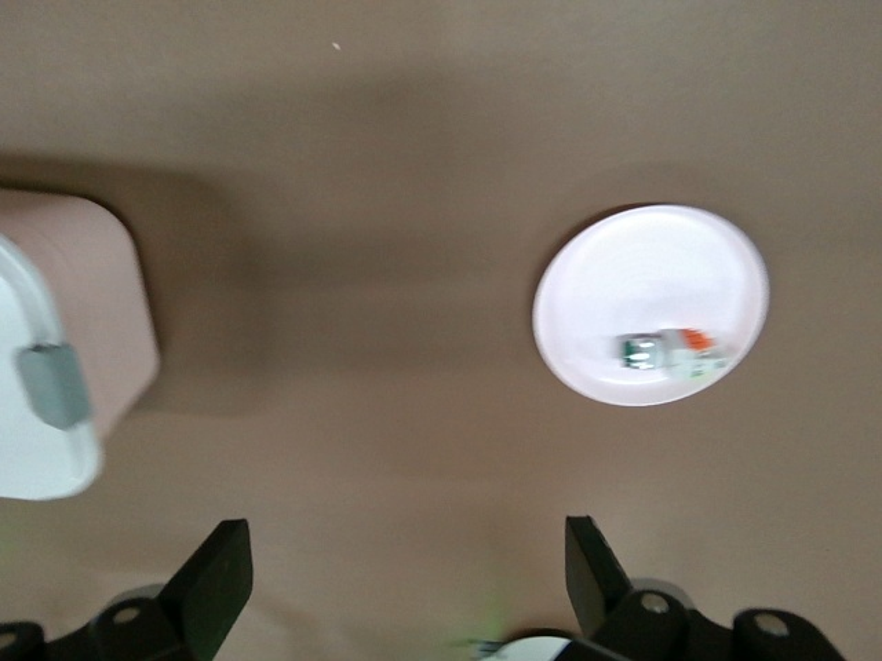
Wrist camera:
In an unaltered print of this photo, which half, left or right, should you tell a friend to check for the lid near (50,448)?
left
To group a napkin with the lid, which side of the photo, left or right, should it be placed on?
left
